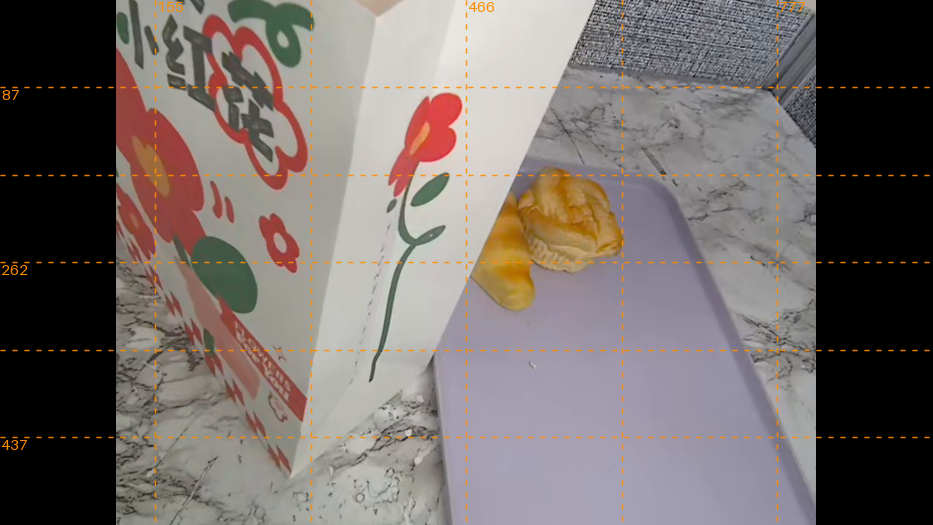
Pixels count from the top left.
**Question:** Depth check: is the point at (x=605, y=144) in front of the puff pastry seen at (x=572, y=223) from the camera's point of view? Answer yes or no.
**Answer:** no

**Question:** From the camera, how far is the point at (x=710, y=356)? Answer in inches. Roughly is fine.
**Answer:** Estimated at 19 in.

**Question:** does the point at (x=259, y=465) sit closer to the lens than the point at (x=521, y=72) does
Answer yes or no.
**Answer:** no

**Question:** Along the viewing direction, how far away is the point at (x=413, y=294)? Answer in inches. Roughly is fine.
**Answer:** About 11 in.

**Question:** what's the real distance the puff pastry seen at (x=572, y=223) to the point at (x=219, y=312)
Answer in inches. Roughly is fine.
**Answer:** Approximately 11 in.

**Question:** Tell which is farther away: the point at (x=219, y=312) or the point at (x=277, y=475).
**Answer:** The point at (x=277, y=475) is further away.

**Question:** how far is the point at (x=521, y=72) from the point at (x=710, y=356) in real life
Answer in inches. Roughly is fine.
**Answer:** Around 14 in, point to point.

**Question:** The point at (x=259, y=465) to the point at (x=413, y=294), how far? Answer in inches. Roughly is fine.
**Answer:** The distance is about 5 in.

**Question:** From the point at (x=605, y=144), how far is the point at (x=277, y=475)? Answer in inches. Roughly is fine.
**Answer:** It's about 18 in.

